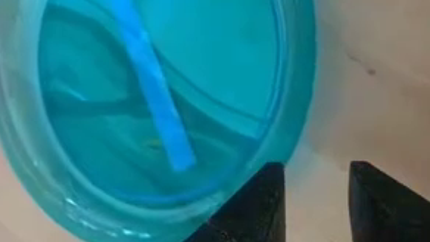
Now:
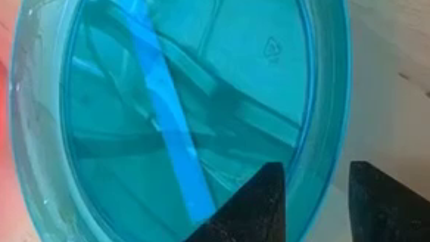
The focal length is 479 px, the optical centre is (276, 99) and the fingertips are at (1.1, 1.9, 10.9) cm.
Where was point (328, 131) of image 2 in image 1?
[297, 98]
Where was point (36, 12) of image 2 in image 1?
out of view
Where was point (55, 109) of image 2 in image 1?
[33, 78]
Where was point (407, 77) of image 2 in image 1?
[354, 58]
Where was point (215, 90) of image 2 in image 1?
[193, 61]
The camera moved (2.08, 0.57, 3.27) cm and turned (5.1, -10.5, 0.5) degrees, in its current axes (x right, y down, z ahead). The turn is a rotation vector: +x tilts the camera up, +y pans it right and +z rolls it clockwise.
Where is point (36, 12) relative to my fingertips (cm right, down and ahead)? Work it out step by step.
Match in image 1: out of view, so can't triangulate
Depth ≈ 20.7 cm
Right of the camera = (x − centre x) × depth / focal length = (36 − 276) × 20.7 / 479 = -10.4 cm
Down from the camera = (y − centre y) × depth / focal length = (12 − 99) × 20.7 / 479 = -3.8 cm
Offset = (right, down, depth) − fingertips = (-10.4, -3.8, 20.7) − (1.1, 1.9, 10.9) = (-11.5, -5.7, 9.8) cm
Between the fingers? no
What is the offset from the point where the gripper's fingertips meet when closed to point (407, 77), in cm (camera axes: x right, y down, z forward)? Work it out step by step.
Match in image 1: (354, 58)
Lens distortion: small
Corrected for the turn = (354, 58) rotated by (-5.1, 10.5, -0.5) degrees = (447, 99)
Parallax in x = 447 − 407 = 40 px
Pixels from centre = 447 − 276 = 171 px
Depth = (focal length × move right − pixels from centre × move ahead) / parallax = (479 × 2.08 − 171 × 3.27) / 40 = (996.32 − 559.17) / 40 = 437.15 / 40 = 10.9 cm
Right of the camera = (x − centre x) × depth / focal length = (407 − 276) × 10.9 / 479 = 3.0 cm
Down from the camera = (y − centre y) × depth / focal length = (77 − 99) × 10.9 / 479 = -0.5 cm
Offset = (right, down, depth) − fingertips = (3.0, -0.5, 10.9) − (1.1, 1.9, 10.9) = (1.9, -2.4, 0.0) cm
Between the fingers? no
